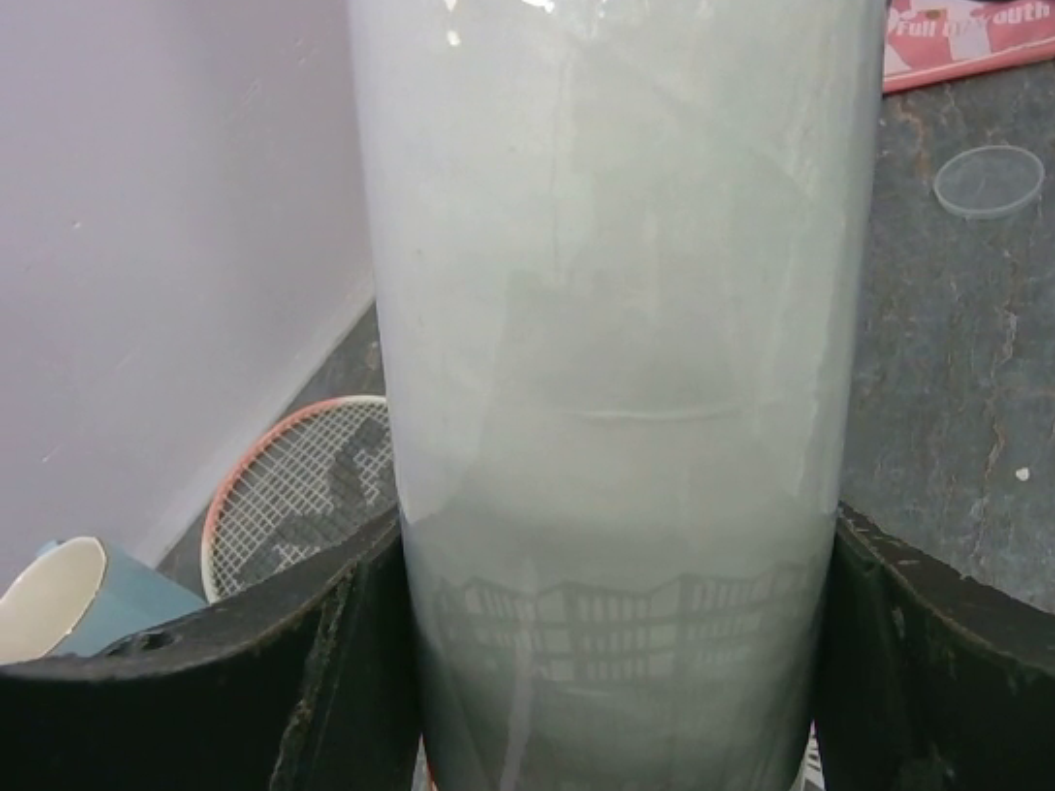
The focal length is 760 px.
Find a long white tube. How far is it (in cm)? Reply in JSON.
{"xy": [617, 130], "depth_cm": 7.7}
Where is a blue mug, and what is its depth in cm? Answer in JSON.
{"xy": [119, 600], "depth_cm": 42.5}
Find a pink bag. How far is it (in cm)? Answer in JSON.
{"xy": [997, 12], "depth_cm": 59.2}
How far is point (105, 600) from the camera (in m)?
0.417
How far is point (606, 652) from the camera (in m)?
0.090
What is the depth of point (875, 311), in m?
0.475
